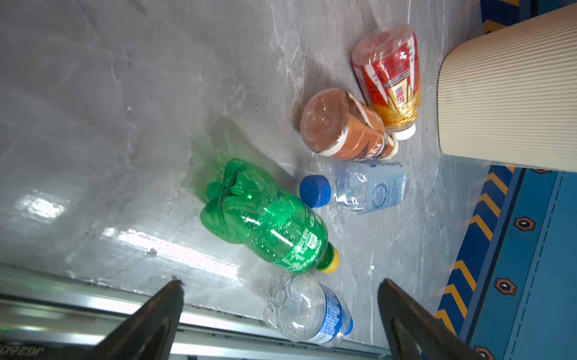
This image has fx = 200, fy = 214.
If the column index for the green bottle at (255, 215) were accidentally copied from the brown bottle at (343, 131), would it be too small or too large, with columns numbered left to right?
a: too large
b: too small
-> a
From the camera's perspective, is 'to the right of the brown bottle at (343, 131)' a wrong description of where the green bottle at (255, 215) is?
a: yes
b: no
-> a
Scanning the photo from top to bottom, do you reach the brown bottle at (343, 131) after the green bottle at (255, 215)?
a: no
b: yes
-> a
